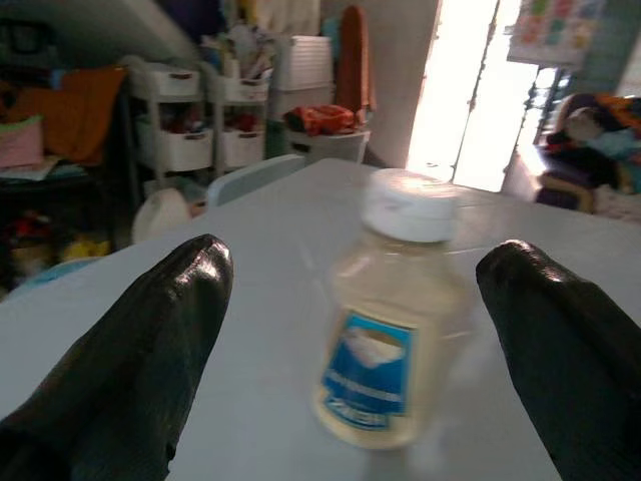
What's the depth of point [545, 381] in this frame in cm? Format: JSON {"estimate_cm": 7.7}
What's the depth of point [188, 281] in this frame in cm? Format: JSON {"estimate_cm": 8.0}
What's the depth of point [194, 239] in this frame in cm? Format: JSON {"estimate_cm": 9.6}
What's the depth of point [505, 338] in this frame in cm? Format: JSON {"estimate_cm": 9.2}
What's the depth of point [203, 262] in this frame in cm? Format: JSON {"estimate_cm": 8.8}
